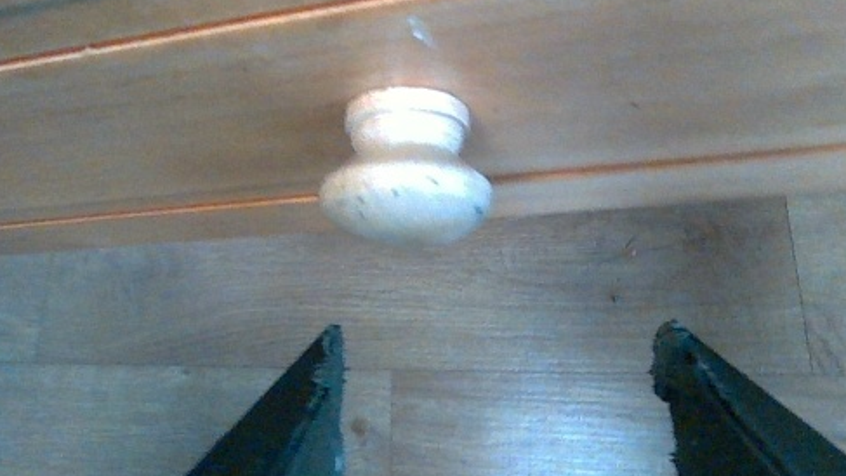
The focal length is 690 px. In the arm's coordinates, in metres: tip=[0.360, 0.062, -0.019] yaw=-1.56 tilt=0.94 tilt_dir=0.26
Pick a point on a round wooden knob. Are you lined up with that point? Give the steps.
Round wooden knob: pixel (405, 169)
Where the gripper would land if lowered straight down: (626, 430)
Offset right in the image ~ -0.008 m
Offset up in the image ~ 0.022 m
Image right, in the arm's axes = (cos(yaw), sin(yaw)) = (cos(-1.56), sin(-1.56)) = (0.011, -1.000)
Image up, in the arm's axes = (-sin(yaw), cos(yaw)) = (1.000, 0.011)
Move = offset right * image right + offset up * image up = -0.008 * (0.011, -1.000) + 0.022 * (1.000, 0.011) = (0.022, 0.008) m
Target = tip + move = (0.360, 0.062) + (0.022, 0.008) = (0.382, 0.070) m
Length of the move = sqrt(0.022**2 + 0.008**2) = 0.023 m
Lined up (within 0.02 m)? 0.023 >= 0.02, so no
